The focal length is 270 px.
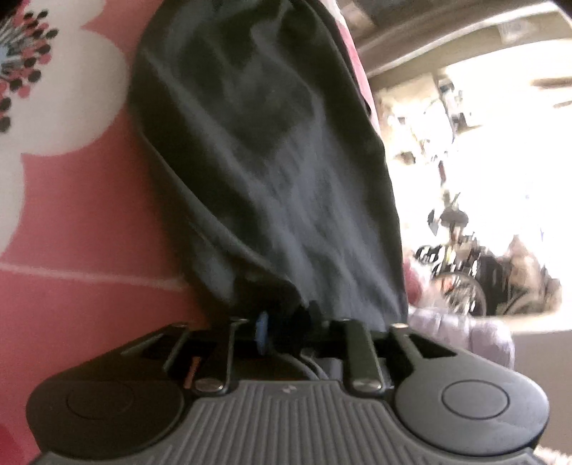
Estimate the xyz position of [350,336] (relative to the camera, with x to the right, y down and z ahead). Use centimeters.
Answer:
(2.1, 3.2, 8.6)

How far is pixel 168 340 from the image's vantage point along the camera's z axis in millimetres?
79

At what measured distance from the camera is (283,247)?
0.169 metres

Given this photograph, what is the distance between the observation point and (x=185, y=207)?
0.138m

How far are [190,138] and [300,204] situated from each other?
3.56 inches

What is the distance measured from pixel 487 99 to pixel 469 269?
1.436 meters

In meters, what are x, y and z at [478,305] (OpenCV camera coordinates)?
(1.190, 0.387, 1.308)

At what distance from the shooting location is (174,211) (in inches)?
5.55

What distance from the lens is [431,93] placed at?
150.8 cm

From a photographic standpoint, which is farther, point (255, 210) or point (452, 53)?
point (452, 53)

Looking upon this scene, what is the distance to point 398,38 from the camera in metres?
1.050

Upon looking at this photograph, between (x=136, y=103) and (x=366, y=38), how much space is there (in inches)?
63.10

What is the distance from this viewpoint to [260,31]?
159 mm

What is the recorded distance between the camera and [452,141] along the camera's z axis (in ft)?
4.775

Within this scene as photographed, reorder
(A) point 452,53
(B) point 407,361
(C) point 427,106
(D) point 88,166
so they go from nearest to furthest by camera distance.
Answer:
(B) point 407,361 < (D) point 88,166 < (A) point 452,53 < (C) point 427,106

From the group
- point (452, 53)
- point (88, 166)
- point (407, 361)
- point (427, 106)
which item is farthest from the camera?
point (427, 106)

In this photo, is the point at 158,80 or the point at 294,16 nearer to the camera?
the point at 158,80

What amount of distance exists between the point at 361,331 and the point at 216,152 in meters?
0.118

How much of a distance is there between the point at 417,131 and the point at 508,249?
4.479 ft

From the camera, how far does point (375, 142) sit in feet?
0.795

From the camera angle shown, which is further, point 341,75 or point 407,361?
point 341,75

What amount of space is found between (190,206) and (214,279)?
42mm

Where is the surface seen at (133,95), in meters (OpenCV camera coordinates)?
(-0.097, -0.093, 0.126)
